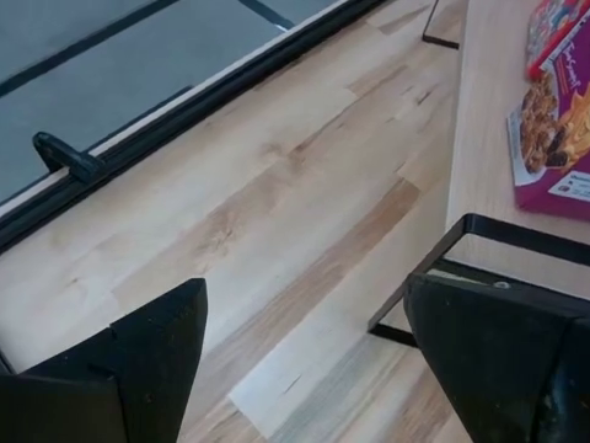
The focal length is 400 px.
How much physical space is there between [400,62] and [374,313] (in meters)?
0.327

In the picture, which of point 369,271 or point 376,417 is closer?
point 376,417

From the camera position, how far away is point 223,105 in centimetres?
43.2

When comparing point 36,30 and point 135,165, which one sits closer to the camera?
point 135,165

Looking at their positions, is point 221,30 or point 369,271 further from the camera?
point 221,30

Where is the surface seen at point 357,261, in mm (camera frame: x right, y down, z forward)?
(56, 36, 366)

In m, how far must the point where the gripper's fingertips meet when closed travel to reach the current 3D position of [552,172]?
0.164

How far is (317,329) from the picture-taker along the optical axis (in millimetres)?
331

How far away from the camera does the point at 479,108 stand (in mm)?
268

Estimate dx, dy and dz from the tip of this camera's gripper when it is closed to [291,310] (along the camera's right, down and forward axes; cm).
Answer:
(-0.6, 5.5, 22.6)

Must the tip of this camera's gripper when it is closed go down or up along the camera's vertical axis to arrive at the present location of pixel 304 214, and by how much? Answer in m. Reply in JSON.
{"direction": "up", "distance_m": 0.026}

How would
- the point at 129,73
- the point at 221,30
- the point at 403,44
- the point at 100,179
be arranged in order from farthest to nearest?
the point at 221,30, the point at 129,73, the point at 403,44, the point at 100,179

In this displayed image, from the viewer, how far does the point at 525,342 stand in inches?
2.59

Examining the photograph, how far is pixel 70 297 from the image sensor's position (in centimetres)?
31.1

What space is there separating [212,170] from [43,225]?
160 mm

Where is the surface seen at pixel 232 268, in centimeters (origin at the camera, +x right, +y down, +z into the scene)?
(-5.5, 4.1, 34.6)

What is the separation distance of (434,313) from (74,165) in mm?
345

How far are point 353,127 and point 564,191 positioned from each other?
26.1 centimetres

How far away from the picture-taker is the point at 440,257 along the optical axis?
8.36 inches

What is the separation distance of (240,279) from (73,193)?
0.171m

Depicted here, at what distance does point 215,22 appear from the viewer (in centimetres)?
168.8

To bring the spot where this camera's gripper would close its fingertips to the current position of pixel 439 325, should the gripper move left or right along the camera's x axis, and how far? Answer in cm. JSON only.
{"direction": "right", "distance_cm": 3.0}

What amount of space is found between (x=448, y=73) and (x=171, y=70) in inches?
50.45

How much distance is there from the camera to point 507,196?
9.27 inches

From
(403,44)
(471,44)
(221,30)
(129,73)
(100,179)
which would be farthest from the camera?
(221,30)

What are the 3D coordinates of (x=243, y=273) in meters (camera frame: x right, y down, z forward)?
(-0.045, 0.046, 0.345)

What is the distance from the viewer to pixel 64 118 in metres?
1.351
